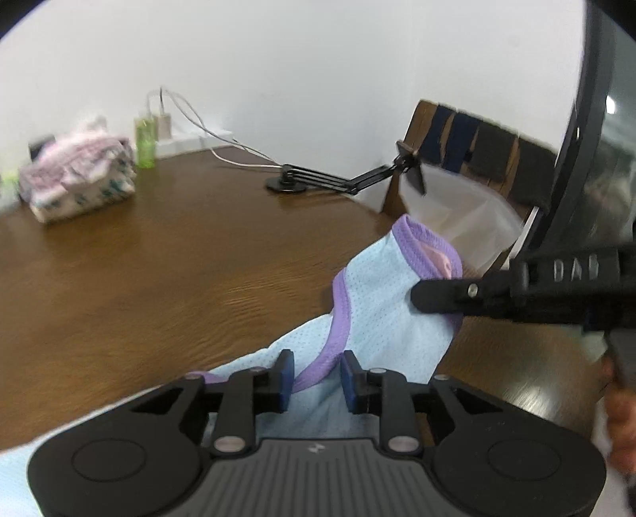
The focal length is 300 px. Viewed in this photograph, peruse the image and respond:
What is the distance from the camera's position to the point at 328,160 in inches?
32.71

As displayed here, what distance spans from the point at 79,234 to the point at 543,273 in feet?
1.288

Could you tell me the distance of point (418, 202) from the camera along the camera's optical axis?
2.021 feet

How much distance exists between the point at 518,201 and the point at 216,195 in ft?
2.045

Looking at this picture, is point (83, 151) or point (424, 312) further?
point (83, 151)

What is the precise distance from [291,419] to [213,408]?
6.5 cm

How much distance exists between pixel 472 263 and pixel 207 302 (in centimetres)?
52.1

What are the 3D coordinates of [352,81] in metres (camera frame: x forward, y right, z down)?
(0.707, 0.100, -0.597)

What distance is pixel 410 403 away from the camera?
0.078 meters

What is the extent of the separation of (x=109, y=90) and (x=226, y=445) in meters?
0.633

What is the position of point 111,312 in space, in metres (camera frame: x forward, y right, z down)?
(0.181, -0.153, 0.019)

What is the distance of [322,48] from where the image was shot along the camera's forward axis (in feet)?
1.927

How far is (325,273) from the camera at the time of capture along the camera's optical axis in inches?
10.06

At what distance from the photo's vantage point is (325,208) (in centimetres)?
36.5

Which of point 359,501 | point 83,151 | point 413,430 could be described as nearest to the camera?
point 359,501

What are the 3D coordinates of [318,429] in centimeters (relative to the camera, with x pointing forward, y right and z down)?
(14.1, 0.0, 7.3)

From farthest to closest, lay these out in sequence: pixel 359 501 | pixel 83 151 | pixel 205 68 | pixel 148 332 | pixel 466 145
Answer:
pixel 466 145 → pixel 205 68 → pixel 83 151 → pixel 148 332 → pixel 359 501

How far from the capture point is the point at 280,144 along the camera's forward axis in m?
0.700

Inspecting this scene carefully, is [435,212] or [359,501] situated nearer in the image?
[359,501]

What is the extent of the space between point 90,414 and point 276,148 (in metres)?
0.722

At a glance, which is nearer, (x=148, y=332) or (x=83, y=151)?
(x=148, y=332)

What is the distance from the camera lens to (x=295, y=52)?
1.826ft

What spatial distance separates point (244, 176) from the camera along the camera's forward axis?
42.3cm
